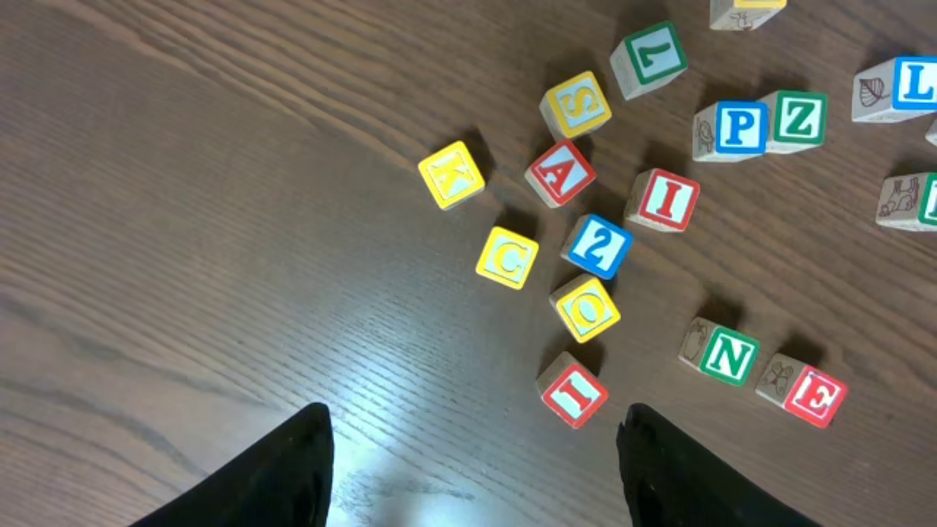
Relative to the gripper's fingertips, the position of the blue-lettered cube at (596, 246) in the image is higher.
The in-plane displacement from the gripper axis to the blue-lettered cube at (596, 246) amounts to 7.3 cm right and 4.1 cm down.
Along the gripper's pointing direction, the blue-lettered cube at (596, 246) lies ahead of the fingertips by 18.3 cm.
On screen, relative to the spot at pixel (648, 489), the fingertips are higher.
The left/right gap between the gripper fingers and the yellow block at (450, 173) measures 1.2 cm left.
